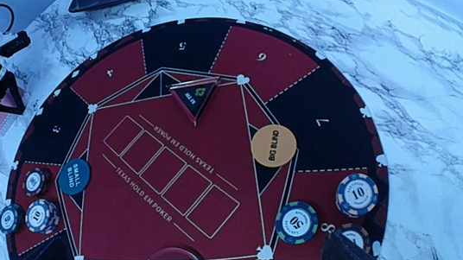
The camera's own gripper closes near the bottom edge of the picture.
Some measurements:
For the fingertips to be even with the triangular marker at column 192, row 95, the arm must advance 27.3 centimeters.
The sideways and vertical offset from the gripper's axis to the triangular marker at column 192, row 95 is 0.1 centimeters to the left and 6.0 centimeters down.
